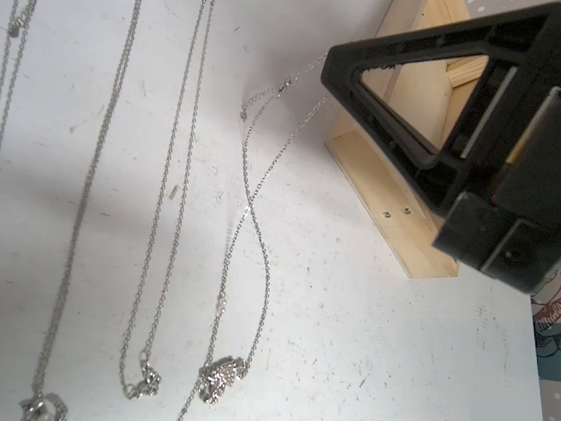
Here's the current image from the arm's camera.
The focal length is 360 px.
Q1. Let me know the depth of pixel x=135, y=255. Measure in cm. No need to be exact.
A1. Pixel x=135, y=255 has a depth from the camera of 15 cm.

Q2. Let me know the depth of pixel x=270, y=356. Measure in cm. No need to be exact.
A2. Pixel x=270, y=356 has a depth from the camera of 20 cm.

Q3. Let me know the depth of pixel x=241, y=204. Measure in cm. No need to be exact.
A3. Pixel x=241, y=204 has a depth from the camera of 20 cm.

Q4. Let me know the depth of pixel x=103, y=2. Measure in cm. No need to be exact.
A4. Pixel x=103, y=2 has a depth from the camera of 16 cm.

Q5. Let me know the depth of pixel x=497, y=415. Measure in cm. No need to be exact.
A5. Pixel x=497, y=415 has a depth from the camera of 45 cm.

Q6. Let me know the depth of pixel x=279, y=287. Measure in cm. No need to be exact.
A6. Pixel x=279, y=287 has a depth from the camera of 21 cm.

